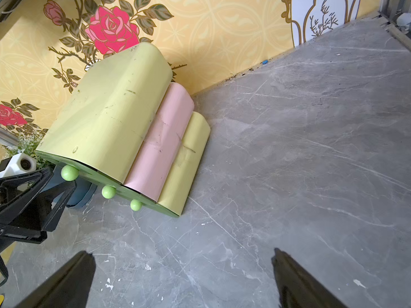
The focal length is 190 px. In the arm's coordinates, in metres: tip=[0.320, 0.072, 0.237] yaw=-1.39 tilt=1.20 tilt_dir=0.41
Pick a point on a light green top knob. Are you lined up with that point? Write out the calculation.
Light green top knob: at (70, 172)
Where the gripper would land if it went straight down: (267, 296)
Gap right in the image ≈ -0.207 m
Gap up in the image ≈ 0.134 m
Image right, in the arm's axes = (cos(yaw), sin(yaw)) = (cos(-1.39), sin(-1.39)) = (0.180, -0.984)
Image up, in the arm's axes = (-sin(yaw), cos(yaw)) = (0.984, 0.180)
Move = gap right × image right + gap up × image up = -0.207 × (0.180, -0.984) + 0.134 × (0.984, 0.180) = (0.095, 0.228) m
New position = tip + move = (0.320, 0.072) + (0.095, 0.228) = (0.415, 0.300) m
Distance to move = √(0.095² + 0.228²) = 0.247 m
Lined up (within 0.02 m)? 0.247 ≥ 0.02, so no
